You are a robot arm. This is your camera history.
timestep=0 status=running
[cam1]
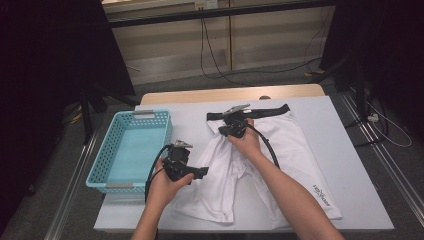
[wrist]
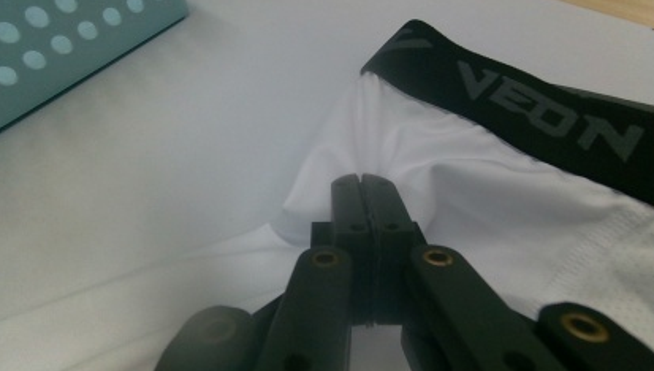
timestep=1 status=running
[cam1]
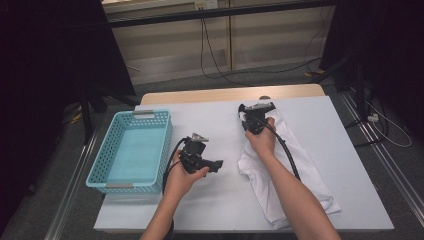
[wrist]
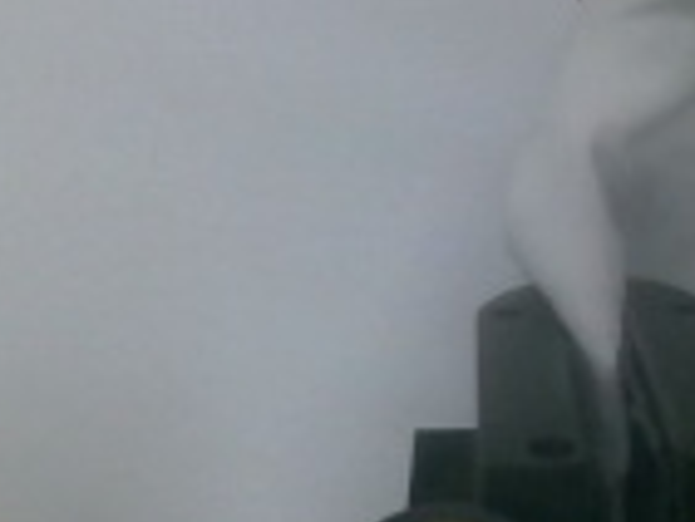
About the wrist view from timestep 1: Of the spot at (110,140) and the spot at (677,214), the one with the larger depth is the spot at (110,140).
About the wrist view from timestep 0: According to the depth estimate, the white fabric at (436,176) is 12.8cm from the camera.
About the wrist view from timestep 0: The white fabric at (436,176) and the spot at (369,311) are 6.4cm apart.
